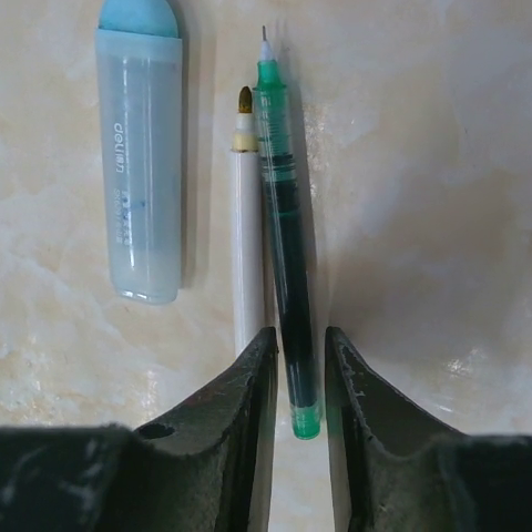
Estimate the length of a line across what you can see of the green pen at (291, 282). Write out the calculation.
True size ~ 12.3 cm
Edge pixels: (262, 31), (309, 438)
Apparent size = sqrt((309 - 262)**2 + (438 - 31)**2) = 410 px
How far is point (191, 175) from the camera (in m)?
0.14
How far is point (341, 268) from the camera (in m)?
0.14
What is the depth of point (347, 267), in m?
0.14
